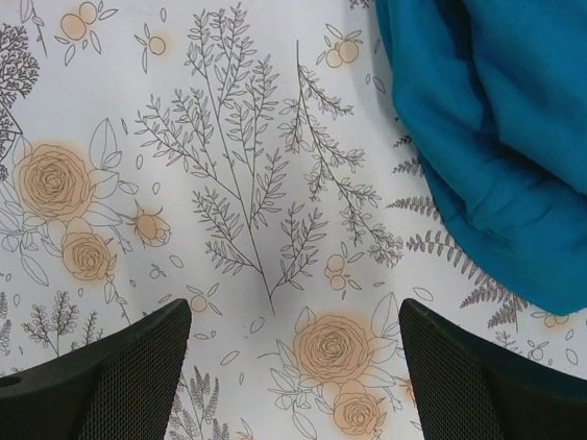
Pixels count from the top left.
Q1. Could you work out how far sideways the hand must move to line up with the teal shirt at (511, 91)?
A1. right 0.087 meters

Q2. Given the gripper's current pointing direction, how far ahead of the fingertips is the teal shirt?
A2. roughly 0.074 meters

